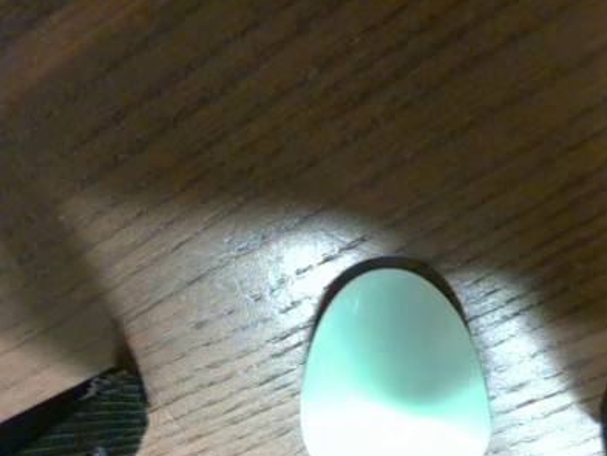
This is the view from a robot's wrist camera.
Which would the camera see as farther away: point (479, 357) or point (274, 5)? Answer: point (479, 357)
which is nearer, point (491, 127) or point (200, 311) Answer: point (491, 127)
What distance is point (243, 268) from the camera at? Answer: around 8.5 centimetres
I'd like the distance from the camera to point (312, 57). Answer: around 6.8 centimetres
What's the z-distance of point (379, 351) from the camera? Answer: around 8.3 centimetres
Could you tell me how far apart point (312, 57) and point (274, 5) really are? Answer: around 0.8 centimetres
